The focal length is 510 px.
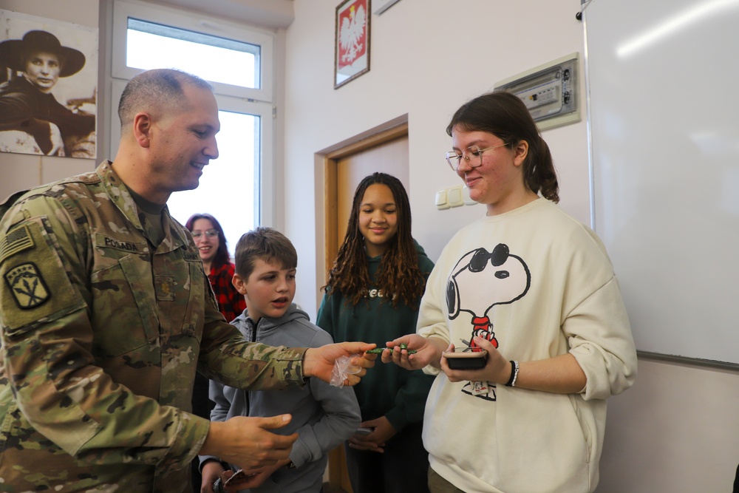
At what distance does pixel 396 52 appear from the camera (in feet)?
9.76

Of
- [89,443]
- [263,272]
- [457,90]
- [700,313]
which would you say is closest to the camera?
[89,443]

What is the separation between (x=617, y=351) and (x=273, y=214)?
3.55m

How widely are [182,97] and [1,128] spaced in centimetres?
275

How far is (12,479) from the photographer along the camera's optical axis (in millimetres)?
975

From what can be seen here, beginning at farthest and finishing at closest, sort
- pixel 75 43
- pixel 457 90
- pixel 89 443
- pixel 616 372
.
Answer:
pixel 75 43 → pixel 457 90 → pixel 616 372 → pixel 89 443

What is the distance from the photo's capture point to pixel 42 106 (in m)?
3.31

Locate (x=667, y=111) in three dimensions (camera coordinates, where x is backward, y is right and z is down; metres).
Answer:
(-1.56, 0.91, -0.41)

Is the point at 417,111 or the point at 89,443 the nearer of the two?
the point at 89,443

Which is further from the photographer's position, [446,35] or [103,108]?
[103,108]

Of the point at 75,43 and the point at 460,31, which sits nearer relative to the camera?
the point at 460,31

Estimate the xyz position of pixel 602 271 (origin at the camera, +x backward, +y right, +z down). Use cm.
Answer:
(-115, 52, 6)

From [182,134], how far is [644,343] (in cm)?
149

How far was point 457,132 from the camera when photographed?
138 centimetres

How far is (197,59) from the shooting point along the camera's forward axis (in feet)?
13.7

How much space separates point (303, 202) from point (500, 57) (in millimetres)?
2124

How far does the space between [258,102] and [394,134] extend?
171 centimetres

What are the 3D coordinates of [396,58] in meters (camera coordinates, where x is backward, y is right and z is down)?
(-2.97, 0.16, -1.09)

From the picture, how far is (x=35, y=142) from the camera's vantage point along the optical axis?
3287 mm

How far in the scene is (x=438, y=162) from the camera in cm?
257

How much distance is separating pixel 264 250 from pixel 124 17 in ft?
10.1

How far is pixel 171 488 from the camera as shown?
1167 millimetres

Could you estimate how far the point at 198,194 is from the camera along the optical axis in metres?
4.11
